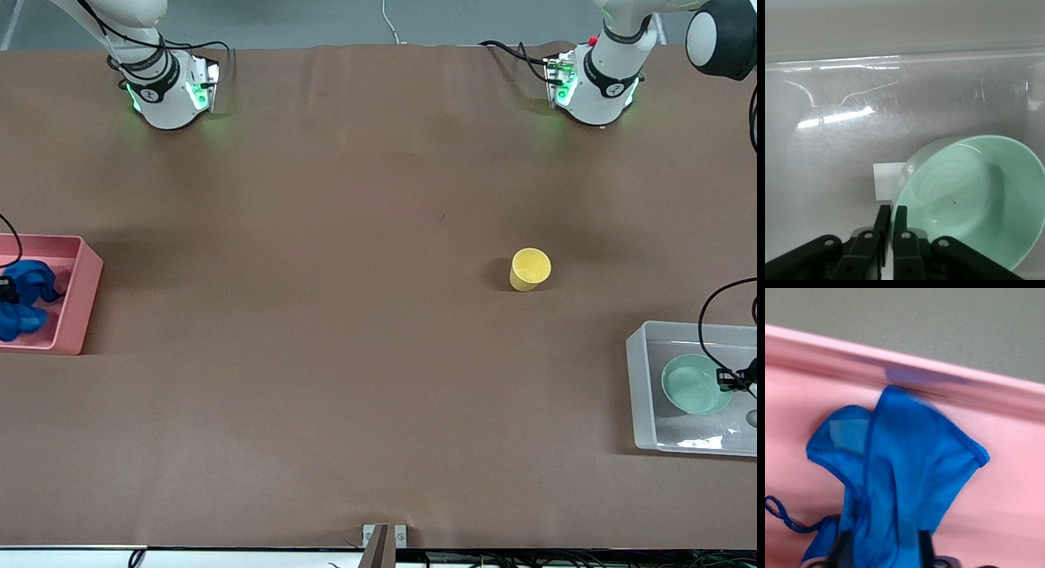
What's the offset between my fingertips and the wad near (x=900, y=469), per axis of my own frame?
1.0 centimeters to the right / 4.3 centimeters up / 2.5 centimeters forward

